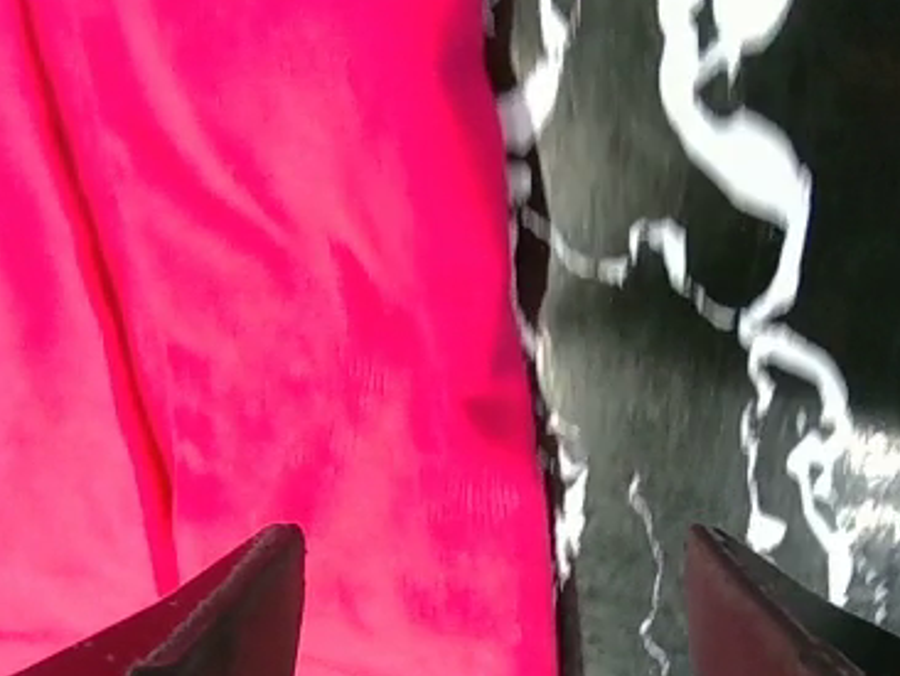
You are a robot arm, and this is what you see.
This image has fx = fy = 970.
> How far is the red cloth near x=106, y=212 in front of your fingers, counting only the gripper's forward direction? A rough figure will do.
9 cm forward.
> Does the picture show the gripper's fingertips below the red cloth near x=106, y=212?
Yes.
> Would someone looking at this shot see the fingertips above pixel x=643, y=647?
Yes.
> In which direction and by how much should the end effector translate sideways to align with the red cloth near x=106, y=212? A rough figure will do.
About 8 cm left, I think.
